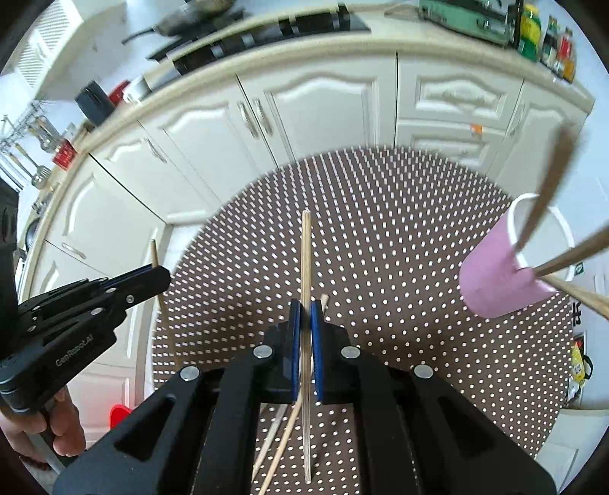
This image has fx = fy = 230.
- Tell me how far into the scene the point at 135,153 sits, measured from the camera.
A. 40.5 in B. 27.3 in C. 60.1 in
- B
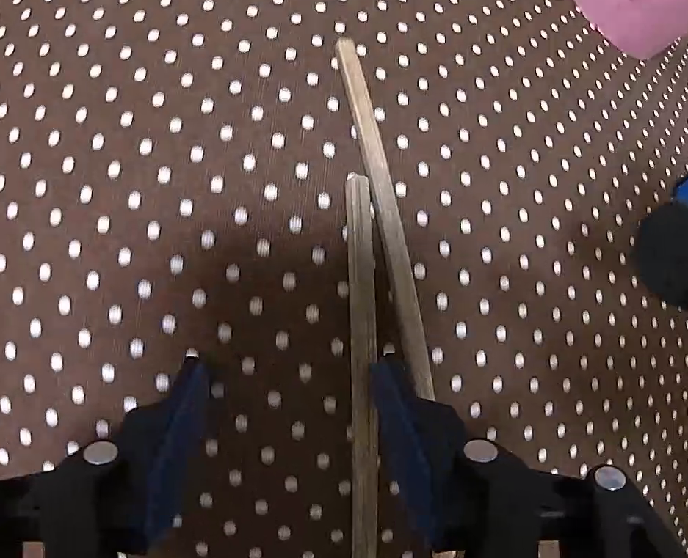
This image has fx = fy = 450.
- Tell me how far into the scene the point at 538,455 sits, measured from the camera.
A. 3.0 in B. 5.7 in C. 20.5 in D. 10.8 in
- B
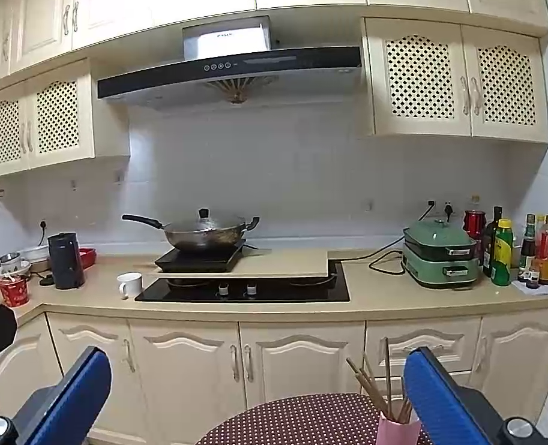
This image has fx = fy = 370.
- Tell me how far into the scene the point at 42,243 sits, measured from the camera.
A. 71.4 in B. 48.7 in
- A
